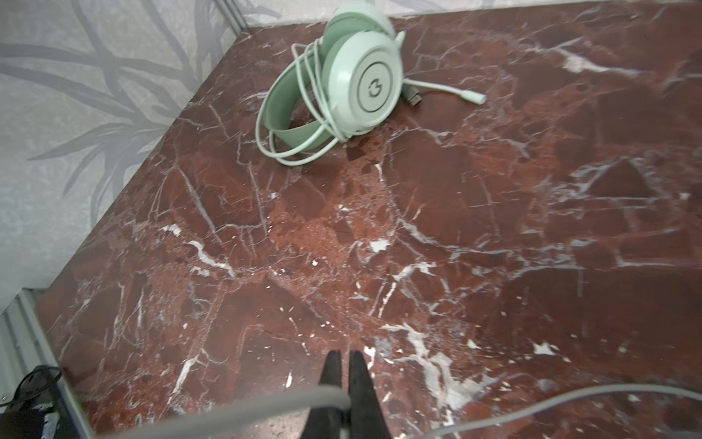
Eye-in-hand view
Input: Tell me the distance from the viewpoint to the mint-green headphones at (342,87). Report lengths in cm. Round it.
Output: 27 cm
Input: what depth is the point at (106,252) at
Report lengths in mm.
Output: 442 mm
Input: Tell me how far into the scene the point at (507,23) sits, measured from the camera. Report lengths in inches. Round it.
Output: 13 in
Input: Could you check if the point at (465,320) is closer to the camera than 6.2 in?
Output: nope
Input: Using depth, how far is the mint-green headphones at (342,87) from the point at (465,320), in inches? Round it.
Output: 10 in
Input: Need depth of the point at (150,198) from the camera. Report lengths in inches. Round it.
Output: 18 in
